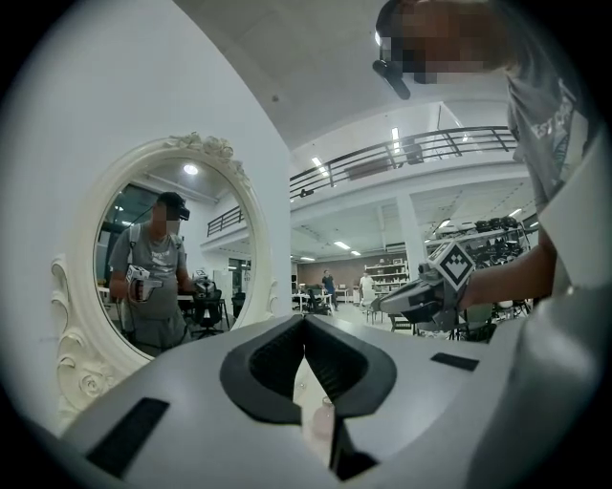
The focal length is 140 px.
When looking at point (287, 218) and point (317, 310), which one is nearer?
point (287, 218)

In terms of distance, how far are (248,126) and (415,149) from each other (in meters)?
3.161

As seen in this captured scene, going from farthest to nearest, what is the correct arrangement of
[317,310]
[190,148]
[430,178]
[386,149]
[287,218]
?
[317,310], [386,149], [430,178], [287,218], [190,148]

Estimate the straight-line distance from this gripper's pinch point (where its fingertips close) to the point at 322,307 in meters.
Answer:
4.653

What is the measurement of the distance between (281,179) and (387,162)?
2.529 m

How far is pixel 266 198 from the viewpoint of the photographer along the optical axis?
22.93 inches

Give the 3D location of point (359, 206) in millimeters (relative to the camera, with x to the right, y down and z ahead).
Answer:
(911, -630, 2288)

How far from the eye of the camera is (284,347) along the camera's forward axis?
3.06 inches

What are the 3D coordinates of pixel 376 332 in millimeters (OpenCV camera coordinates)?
(41, 51, 71)

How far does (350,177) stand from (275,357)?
299.2 centimetres

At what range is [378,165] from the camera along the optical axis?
2.346 m

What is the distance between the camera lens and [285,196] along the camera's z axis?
75.9cm

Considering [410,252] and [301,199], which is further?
[301,199]

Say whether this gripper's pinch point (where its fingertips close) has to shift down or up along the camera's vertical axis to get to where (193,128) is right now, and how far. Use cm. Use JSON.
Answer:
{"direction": "up", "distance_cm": 39.2}

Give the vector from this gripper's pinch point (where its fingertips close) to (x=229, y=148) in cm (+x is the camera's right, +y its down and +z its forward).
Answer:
(-24.9, -36.5, 27.8)

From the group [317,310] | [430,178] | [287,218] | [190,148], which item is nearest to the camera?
[190,148]

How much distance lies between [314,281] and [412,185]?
12.338ft

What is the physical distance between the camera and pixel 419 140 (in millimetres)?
2069

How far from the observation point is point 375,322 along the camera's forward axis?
10.938 feet

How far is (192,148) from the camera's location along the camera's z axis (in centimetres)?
29.5

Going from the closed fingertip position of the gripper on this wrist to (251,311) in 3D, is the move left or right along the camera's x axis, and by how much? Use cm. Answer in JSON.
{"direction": "left", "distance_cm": 17.6}

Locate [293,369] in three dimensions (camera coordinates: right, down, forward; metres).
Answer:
(-0.008, 0.088, 0.083)

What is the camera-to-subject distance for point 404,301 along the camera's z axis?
23.3cm

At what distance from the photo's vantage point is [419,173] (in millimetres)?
1670

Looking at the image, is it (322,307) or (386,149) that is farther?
(322,307)

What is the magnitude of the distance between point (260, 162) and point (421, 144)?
3295 millimetres

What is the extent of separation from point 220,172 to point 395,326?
3449 millimetres
